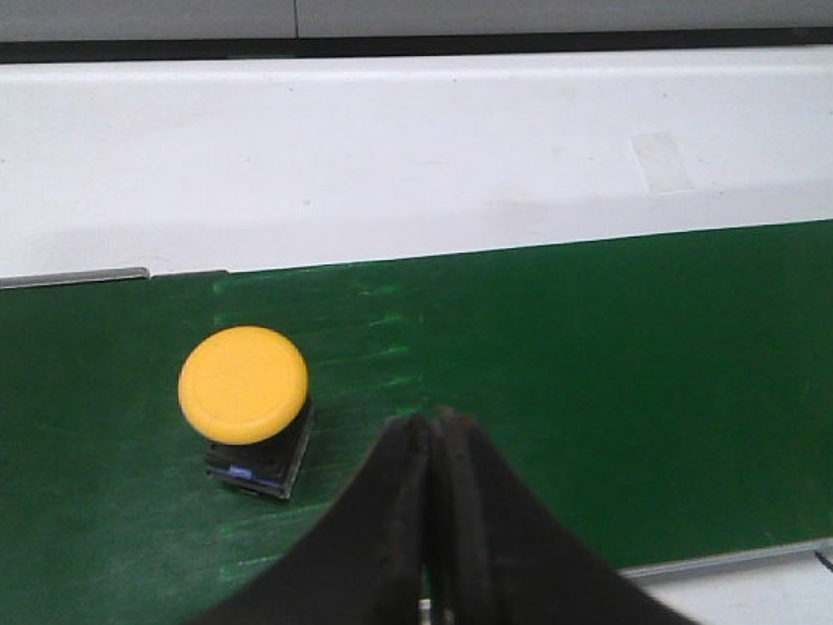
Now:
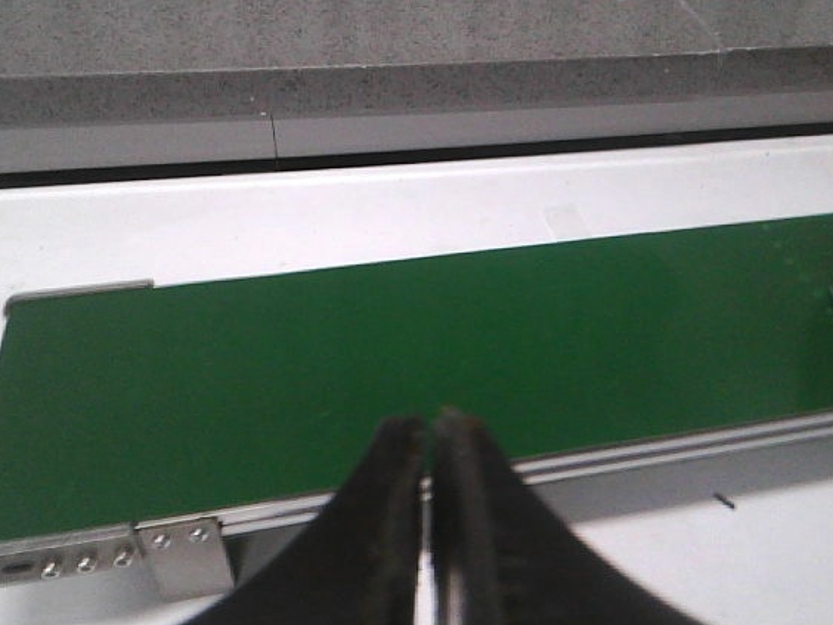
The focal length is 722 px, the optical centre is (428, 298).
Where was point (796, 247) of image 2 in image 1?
out of view
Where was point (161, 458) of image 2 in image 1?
[163, 548]
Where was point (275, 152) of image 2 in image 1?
[295, 32]
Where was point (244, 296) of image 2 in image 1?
[264, 294]
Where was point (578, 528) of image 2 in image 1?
[654, 593]
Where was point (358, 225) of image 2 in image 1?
[400, 146]
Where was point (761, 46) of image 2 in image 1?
out of view
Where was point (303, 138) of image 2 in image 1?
[333, 16]
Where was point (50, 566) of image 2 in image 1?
out of view
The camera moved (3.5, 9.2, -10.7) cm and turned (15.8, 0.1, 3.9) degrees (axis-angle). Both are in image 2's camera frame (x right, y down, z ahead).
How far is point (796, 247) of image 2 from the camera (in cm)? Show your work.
Same point in image 1: out of view, so can't triangulate
Depth by eye ≈ 46.8 cm
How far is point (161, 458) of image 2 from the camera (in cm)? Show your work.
Same point in image 1: (163, 548)
Lens distortion: small
Without the rotation = (163, 548) rotated by (-15.8, -0.1, -3.9) degrees = (148, 824)
Disparity in y = 824 - 458 = 366 px
Pixels from centre = 824 - 298 = 526 px
Depth = (focal length · move down - pixels from centre · move ahead) / disparity = (722 · 9.2 - 526 · (-10.7)) / 366 = (6642.4 - (-5628.2)) / 366 = 12270.6 / 366 = 33.5 cm
